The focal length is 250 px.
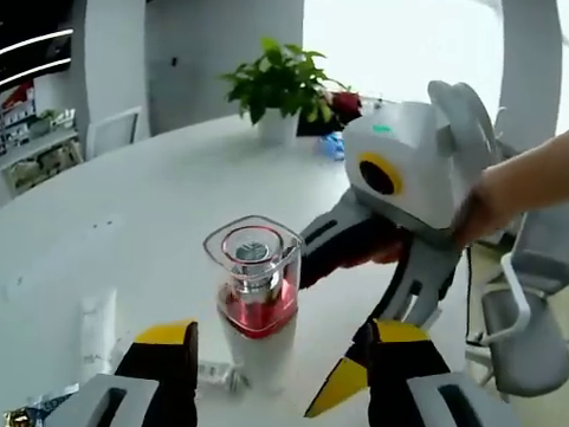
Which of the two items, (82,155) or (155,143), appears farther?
(82,155)

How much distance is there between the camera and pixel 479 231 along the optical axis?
5.23 inches

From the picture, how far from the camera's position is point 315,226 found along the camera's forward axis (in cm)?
18.4

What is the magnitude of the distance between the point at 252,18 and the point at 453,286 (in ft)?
8.389

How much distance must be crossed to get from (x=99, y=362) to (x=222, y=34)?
9.002ft

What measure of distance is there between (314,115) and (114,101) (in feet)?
7.344

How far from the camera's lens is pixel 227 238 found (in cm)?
11.5

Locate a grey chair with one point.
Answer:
[525, 328]

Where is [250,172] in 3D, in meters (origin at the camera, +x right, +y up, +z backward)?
(-0.084, 0.102, -0.612)

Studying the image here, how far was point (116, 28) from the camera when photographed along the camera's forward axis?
4.937ft

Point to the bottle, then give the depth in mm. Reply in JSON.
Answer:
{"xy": [256, 292], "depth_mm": 114}

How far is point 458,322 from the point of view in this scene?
0.238 m

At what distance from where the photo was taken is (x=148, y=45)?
2.385m

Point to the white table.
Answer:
[49,267]

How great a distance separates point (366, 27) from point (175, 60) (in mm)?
2125

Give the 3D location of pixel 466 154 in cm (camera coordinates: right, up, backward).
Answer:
(8.7, 2.8, -9.4)

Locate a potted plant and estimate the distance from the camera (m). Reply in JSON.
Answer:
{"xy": [278, 84], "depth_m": 0.697}

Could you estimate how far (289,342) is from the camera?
0.141 metres

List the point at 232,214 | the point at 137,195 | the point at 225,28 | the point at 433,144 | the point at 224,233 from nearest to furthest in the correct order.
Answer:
1. the point at 433,144
2. the point at 224,233
3. the point at 232,214
4. the point at 137,195
5. the point at 225,28

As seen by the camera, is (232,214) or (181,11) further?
(181,11)

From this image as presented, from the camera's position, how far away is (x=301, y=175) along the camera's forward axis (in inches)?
23.52
